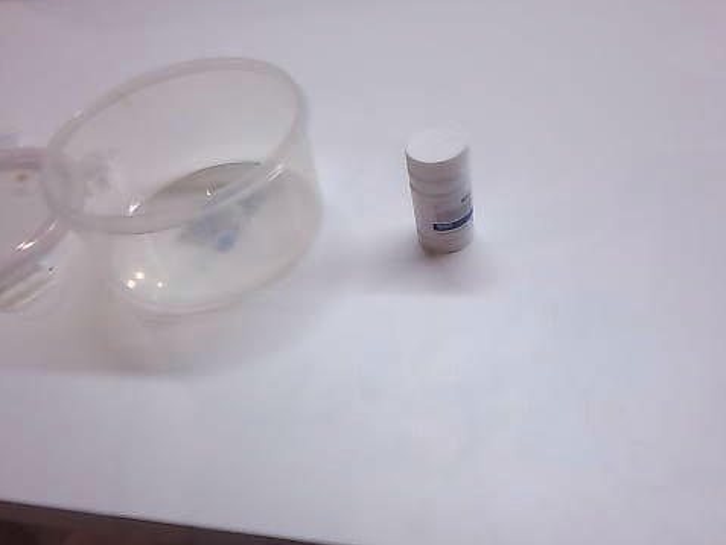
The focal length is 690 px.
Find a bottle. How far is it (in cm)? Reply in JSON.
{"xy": [439, 149], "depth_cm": 34.9}
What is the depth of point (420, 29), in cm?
56.7
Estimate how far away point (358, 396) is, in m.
0.34
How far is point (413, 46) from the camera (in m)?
0.55
